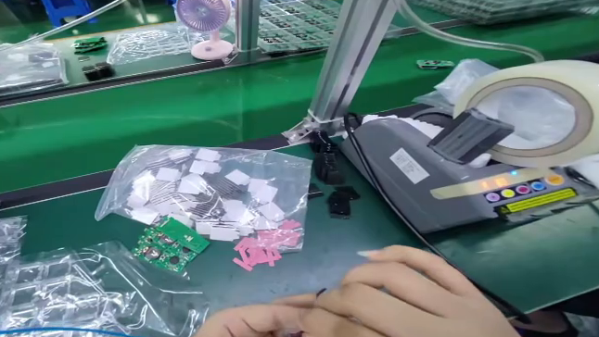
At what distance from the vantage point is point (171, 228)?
1.192 ft

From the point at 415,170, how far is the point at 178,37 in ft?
2.51

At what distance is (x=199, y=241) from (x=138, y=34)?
84.0 cm

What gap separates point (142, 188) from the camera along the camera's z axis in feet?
1.26

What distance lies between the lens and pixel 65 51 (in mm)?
647

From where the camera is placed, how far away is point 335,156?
49.5cm

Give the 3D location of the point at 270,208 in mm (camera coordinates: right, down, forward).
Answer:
(-42, 74, 413)

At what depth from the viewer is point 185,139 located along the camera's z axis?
3.621 feet

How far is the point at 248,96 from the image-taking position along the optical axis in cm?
80.4

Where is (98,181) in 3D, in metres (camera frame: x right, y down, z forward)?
(-0.341, 0.034, 0.438)

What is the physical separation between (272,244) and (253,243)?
25mm

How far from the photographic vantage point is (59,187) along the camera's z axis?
0.41 m

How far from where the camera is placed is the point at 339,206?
0.44m

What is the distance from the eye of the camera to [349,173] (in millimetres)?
481

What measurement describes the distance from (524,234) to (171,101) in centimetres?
79.9

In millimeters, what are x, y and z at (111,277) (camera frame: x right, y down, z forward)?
(-228, 181, 325)
